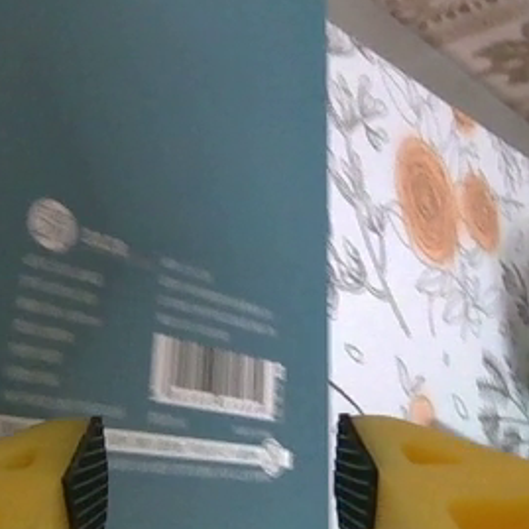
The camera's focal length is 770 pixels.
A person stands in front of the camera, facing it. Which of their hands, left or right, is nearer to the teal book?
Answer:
right
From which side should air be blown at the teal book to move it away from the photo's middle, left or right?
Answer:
right
